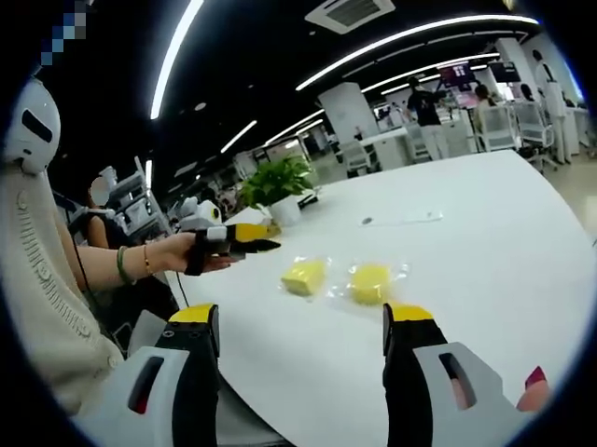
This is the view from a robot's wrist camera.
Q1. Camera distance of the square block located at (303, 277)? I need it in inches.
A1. 17.6 inches

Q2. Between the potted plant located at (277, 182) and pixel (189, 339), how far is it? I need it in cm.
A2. 85.6 centimeters

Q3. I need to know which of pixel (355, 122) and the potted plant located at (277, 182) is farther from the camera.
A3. Pixel (355, 122)

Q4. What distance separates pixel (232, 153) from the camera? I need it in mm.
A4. 5415 millimeters

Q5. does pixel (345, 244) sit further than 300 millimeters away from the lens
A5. Yes

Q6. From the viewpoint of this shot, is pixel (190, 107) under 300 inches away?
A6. Yes

